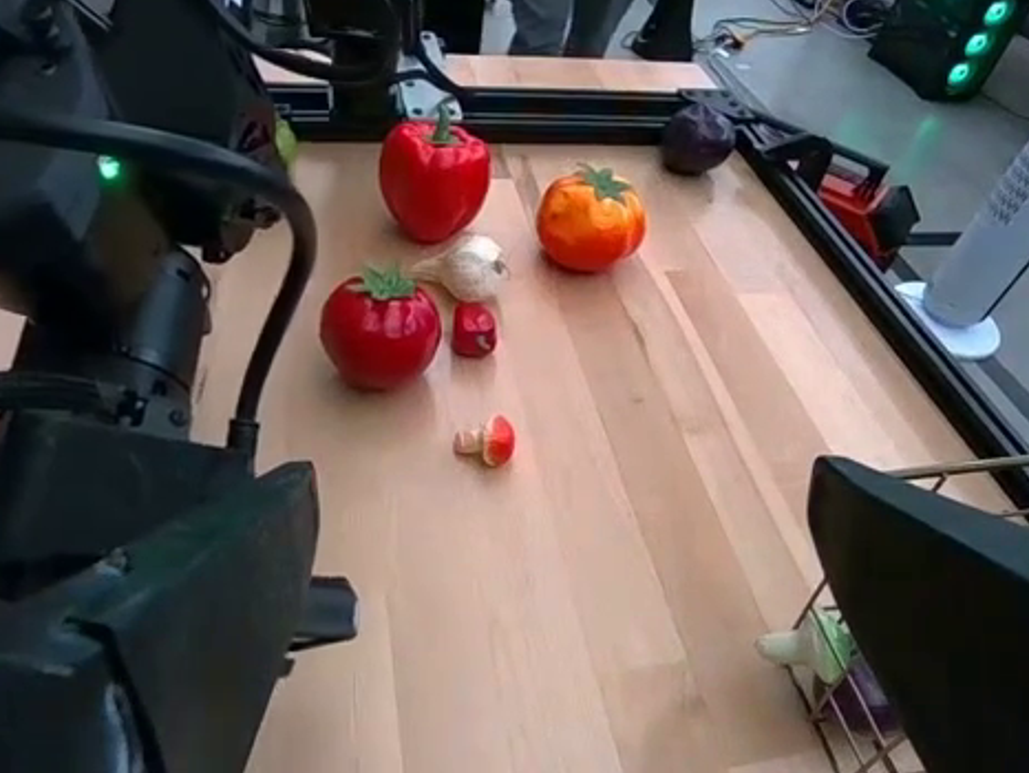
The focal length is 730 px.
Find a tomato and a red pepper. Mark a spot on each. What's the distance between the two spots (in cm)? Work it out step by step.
Tomato: at (378, 330), depth ≈ 40.6 cm
Red pepper: at (436, 177), depth ≈ 50.7 cm
Offset across the image ≈ 11.6 cm
Depth offset = 50.7 - 40.6 = 10.1 cm
Total distance = √(offset across the image² + depth offset²) = √(11.6² + 10.1²) = 15.4 cm
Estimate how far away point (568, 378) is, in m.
0.474
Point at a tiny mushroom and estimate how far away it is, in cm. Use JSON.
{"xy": [489, 440], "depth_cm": 41.2}
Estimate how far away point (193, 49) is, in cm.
24.9
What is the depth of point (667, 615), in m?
0.367
